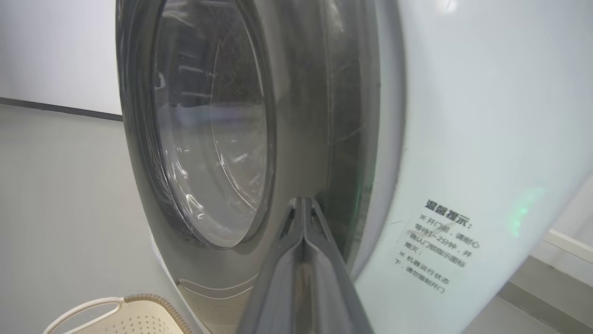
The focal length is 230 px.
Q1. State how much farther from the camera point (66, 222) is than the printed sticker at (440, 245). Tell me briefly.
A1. Around 53.8 cm, I think.

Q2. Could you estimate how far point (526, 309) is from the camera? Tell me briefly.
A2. Somewhere near 62.1 cm.

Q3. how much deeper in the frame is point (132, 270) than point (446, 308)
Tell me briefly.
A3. My estimate is 45.5 cm.

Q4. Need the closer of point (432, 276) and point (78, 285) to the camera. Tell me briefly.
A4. Point (432, 276), it seems.

